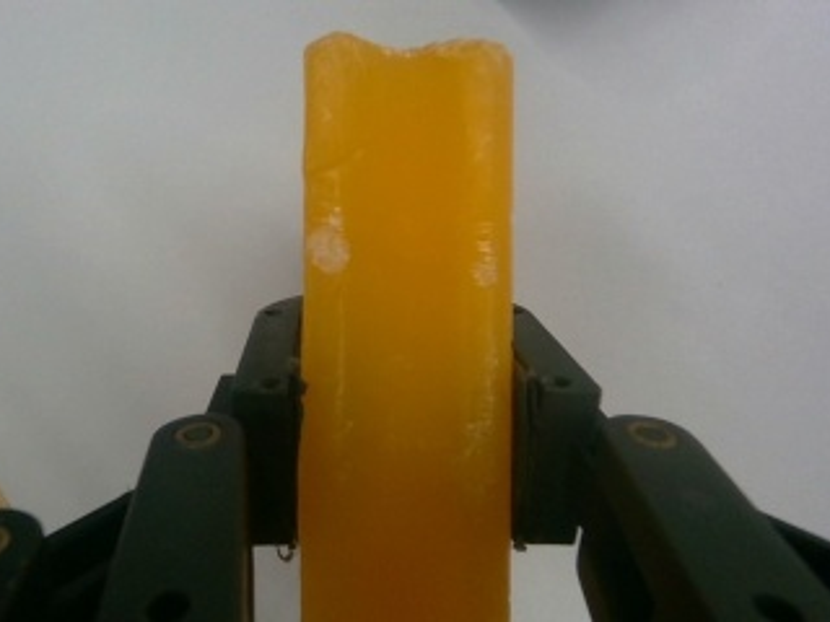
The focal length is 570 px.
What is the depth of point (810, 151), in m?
0.194
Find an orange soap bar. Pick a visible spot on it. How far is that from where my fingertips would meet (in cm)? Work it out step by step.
Where the fingertips would meet: pixel (386, 343), depth ≈ 11.2 cm
Orange soap bar: pixel (405, 333), depth ≈ 8.1 cm
Ahead = object depth - fingertip depth = 8.1 - 11.2 = -3.1 cm
Right of the fingertips ≈ 0.0 cm
Down from the fingertips ≈ -0.3 cm
Distance = sqrt(ahead^2 + right^2 + down^2) = sqrt((-3.1)^2 + 0.0^2 + (-0.3)^2) = 3.1 cm
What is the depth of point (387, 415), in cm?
8.0
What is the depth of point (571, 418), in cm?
7.5
